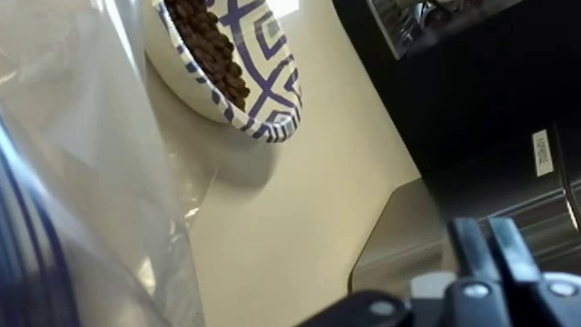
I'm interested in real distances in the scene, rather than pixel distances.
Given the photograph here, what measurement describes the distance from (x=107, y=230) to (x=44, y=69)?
65 millimetres

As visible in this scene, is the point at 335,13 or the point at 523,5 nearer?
the point at 523,5

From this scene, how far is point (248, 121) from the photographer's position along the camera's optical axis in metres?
0.371

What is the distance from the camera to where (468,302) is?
0.119m

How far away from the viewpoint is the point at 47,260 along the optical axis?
14.8cm

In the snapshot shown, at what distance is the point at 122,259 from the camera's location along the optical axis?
0.178 meters

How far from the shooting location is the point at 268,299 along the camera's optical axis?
0.384 m

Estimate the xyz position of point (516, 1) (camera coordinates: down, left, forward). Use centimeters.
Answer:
(-17.2, -24.0, 69.2)

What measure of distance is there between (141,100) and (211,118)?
0.622 feet

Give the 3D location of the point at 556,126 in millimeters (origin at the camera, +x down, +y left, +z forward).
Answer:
(-32, -232, 562)

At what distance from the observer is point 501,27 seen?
68.5cm

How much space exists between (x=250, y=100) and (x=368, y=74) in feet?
1.059

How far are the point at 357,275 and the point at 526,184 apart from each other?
0.140 m

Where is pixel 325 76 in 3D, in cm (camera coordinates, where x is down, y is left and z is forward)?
(-8.1, -3.4, 62.6)

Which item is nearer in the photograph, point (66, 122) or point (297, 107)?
point (66, 122)

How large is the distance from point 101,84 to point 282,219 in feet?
0.819

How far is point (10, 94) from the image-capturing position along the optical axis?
0.227 metres

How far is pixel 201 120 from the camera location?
1.293ft

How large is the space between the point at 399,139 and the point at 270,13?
1.058 ft

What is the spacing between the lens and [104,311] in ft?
0.514

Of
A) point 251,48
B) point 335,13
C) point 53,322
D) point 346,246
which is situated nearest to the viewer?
point 53,322

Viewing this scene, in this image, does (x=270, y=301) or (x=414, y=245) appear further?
(x=414, y=245)

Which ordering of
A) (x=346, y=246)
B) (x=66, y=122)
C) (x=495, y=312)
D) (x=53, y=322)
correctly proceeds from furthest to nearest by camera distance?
(x=346, y=246)
(x=66, y=122)
(x=53, y=322)
(x=495, y=312)
